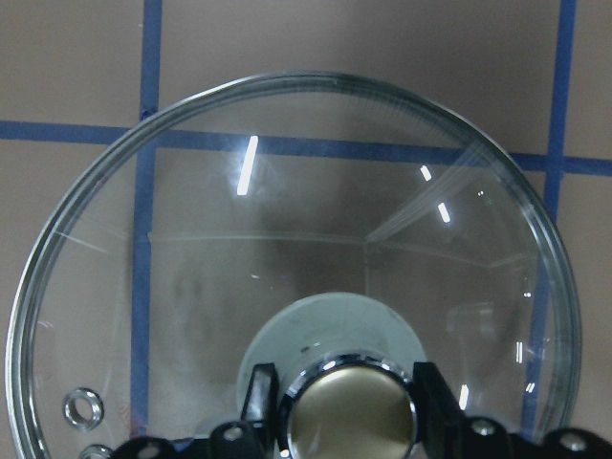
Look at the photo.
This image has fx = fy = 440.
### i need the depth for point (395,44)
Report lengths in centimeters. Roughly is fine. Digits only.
25

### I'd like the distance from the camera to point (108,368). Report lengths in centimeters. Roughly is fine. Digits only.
25

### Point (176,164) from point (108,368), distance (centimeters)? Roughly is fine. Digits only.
12

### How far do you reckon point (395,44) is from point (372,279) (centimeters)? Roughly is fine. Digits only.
14

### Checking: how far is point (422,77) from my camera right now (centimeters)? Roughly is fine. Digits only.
25

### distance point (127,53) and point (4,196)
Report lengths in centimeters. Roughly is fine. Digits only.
10

